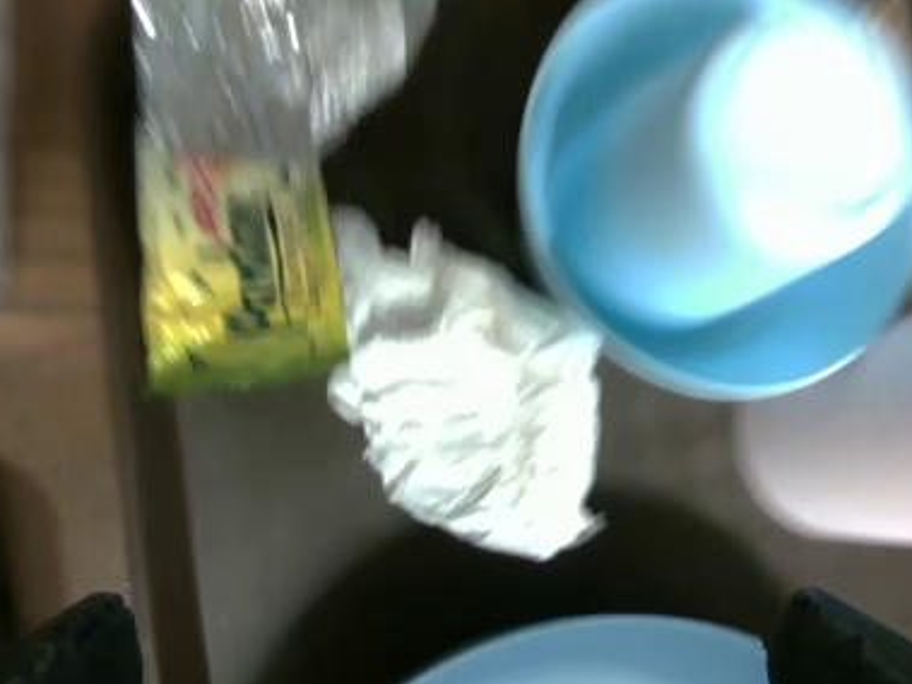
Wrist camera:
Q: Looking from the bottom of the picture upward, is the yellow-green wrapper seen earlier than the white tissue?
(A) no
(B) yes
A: A
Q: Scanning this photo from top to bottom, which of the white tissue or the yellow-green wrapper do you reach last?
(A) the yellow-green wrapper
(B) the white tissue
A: B
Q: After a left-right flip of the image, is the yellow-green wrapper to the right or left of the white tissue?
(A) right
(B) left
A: A
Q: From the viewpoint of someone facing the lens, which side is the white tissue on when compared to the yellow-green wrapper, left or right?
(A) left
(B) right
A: A
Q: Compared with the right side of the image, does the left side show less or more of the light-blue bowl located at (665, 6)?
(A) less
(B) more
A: A
